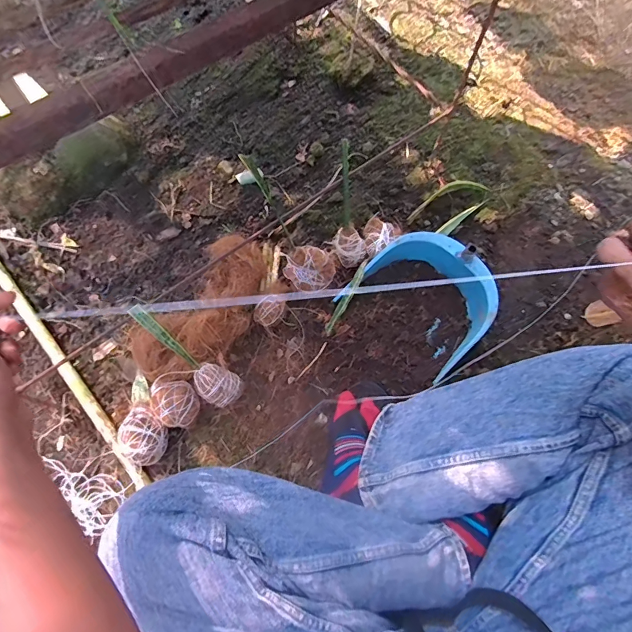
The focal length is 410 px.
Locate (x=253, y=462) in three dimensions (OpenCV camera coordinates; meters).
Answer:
(-0.103, 0.244, 0.680)

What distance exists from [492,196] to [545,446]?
2.068ft

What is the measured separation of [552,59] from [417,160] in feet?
1.920

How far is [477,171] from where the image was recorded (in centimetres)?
96.3

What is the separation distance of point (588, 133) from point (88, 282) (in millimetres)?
1242

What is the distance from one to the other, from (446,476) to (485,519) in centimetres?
12.2

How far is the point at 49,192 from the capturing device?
0.834 m

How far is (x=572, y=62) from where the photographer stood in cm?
113.7

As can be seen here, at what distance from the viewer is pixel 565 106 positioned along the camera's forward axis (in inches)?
42.66

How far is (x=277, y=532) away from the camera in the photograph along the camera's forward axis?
1.444 feet

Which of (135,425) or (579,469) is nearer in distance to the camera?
(579,469)

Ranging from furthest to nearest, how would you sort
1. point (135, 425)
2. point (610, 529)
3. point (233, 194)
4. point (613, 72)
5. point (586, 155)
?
point (613, 72) > point (586, 155) > point (233, 194) > point (135, 425) > point (610, 529)

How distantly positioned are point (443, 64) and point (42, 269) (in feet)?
3.558

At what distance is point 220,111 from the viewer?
3.147 feet

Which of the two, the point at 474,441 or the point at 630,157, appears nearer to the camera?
the point at 474,441

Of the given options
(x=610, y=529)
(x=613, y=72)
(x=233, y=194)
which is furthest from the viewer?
(x=613, y=72)

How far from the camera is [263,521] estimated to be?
44.5 centimetres

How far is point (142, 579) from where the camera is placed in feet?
1.242

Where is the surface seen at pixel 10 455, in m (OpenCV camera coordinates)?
(-0.227, 0.103, 0.303)

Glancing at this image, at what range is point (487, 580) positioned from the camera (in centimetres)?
48.9

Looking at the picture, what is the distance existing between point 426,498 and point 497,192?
721mm

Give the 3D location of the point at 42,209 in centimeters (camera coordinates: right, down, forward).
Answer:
(-55.8, -21.8, 83.3)

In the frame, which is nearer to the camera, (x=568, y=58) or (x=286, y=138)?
(x=286, y=138)
